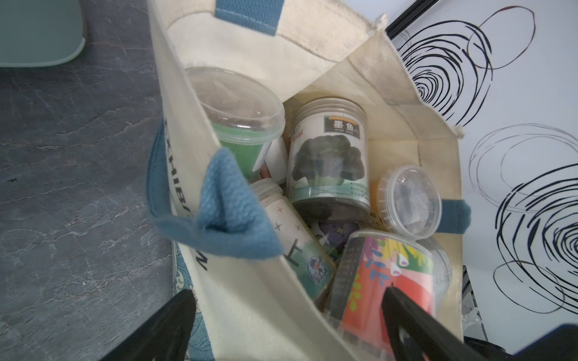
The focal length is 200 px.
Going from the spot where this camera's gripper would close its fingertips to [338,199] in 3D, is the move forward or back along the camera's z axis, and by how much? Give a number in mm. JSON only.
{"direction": "forward", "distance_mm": 71}

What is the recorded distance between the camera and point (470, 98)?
1.764 feet

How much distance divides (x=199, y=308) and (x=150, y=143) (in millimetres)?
190

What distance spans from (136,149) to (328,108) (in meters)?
0.219

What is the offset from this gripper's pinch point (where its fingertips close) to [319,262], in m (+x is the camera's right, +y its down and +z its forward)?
(0.024, 0.004, 0.052)

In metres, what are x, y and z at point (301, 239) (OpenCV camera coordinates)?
(0.011, 0.039, 0.149)

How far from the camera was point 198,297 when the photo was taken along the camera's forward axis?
13.3cm

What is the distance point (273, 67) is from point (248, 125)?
51 millimetres

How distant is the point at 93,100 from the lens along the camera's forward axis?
221 mm

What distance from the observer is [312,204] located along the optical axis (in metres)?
0.174

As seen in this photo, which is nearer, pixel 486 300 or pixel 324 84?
pixel 324 84

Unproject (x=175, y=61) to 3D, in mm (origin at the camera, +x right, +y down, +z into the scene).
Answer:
(-43, -44, 78)

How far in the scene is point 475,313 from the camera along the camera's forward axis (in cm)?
56.9

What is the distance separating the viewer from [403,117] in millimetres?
193

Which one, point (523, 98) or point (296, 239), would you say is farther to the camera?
point (523, 98)

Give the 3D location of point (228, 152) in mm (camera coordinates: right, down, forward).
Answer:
(-20, -10, 71)

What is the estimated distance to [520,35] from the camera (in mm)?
456

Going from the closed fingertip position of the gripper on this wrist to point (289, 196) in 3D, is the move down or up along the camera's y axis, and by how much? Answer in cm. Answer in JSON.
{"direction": "up", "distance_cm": 3.9}

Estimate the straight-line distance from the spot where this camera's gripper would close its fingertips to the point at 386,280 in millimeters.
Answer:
57

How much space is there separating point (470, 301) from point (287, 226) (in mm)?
724

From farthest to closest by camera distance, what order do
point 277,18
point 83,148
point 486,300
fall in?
point 486,300 > point 83,148 > point 277,18

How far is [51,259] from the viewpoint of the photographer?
7.20 inches

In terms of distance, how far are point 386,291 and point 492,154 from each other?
2.145 ft

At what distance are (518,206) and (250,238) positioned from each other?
0.724m

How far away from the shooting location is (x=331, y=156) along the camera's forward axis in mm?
176

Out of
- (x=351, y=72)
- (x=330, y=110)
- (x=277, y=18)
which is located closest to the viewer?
(x=277, y=18)

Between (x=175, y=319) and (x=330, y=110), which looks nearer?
(x=175, y=319)
